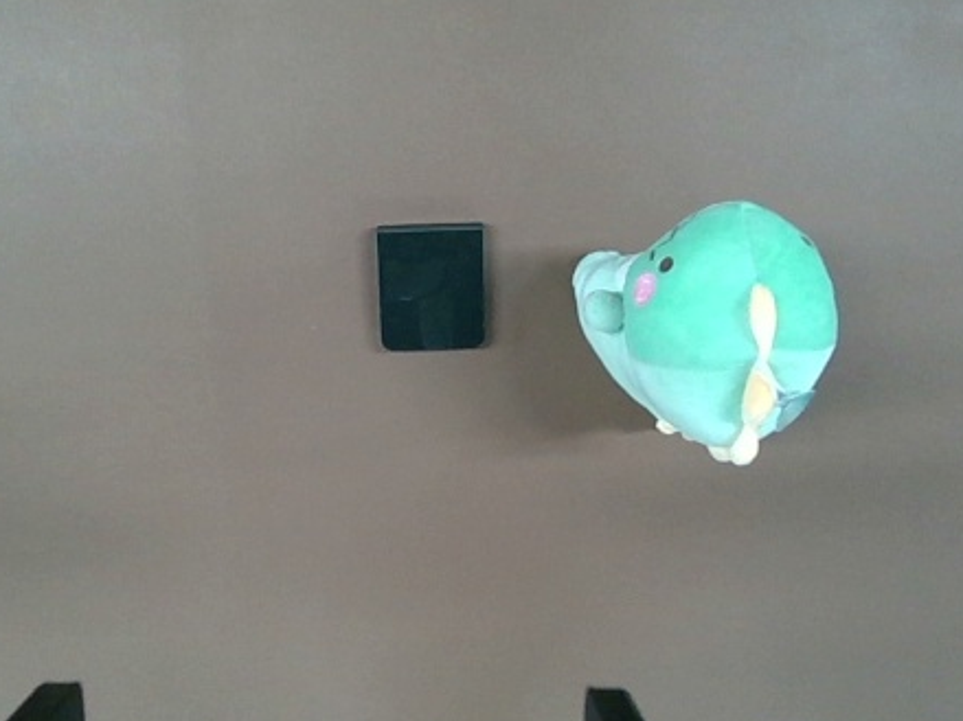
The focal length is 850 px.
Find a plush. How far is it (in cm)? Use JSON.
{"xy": [711, 325], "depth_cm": 40.7}
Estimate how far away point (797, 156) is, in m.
0.551
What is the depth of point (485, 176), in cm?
56.3
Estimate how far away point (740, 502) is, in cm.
61.4
